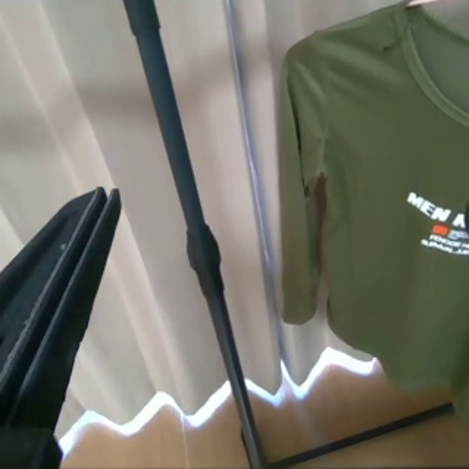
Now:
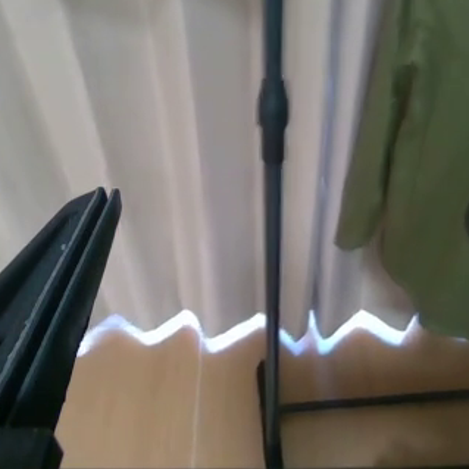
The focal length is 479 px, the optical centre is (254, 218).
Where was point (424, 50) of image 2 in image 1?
[327, 162]
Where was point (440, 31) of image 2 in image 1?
[340, 145]
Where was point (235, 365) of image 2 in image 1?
[219, 433]
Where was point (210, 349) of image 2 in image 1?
[194, 423]
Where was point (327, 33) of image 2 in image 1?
[238, 142]
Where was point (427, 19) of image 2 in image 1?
[326, 136]
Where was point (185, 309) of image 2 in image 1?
[159, 391]
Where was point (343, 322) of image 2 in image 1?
[313, 364]
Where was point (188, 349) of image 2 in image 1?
[171, 428]
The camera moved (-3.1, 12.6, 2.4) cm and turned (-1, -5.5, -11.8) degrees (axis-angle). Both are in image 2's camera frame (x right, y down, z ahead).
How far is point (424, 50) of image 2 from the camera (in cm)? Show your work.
Match in image 1: (327, 162)
Lens distortion: small
With the camera's turn undone = (327, 162) rotated by (1, 5.5, 11.8) degrees = (386, 174)
Disparity in y = 174 - 50 = 124 px
Pixels from centre = 174 - 218 = -44 px
Depth = (focal length * move down - pixels from centre * move ahead) / disparity = (479 * 12.6 - (-44) * 2.4) / 124 = (6035.4 - (-105.6)) / 124 = 6141 / 124 = 49.5 cm
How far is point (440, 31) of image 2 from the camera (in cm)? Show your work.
Match in image 1: (340, 145)
Lens distortion: small
With the camera's turn undone = (340, 145) rotated by (1, 5.5, 11.8) degrees = (403, 159)
Disparity in y = 159 - 31 = 128 px
Pixels from centre = 159 - 218 = -59 px
Depth = (focal length * move down - pixels from centre * move ahead) / disparity = (479 * 12.6 - (-59) * 2.4) / 128 = (6035.4 - (-141.6)) / 128 = 6177 / 128 = 48.3 cm
